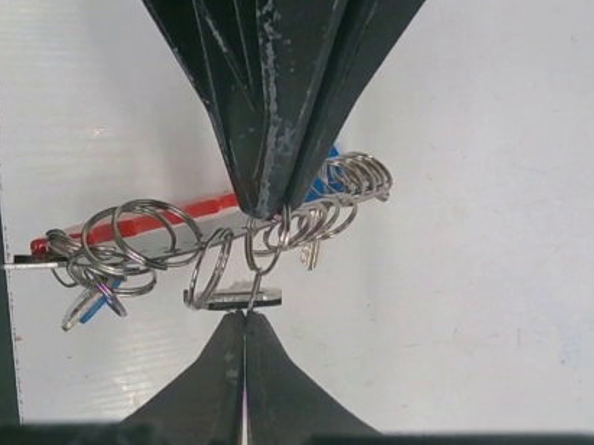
In this image, the depth of pixel (580, 6) is roughly 33.7 centimeters.
Looking at pixel (129, 12) and pixel (380, 330), the camera sits closer to pixel (129, 12).
Pixel (149, 81) has a depth from the camera of 25.4 centimeters.
The vector from pixel (91, 150) to pixel (586, 182) has a length of 27.7 centimeters.
Between pixel (586, 182) and pixel (127, 302), the one that comes first in depth is pixel (127, 302).
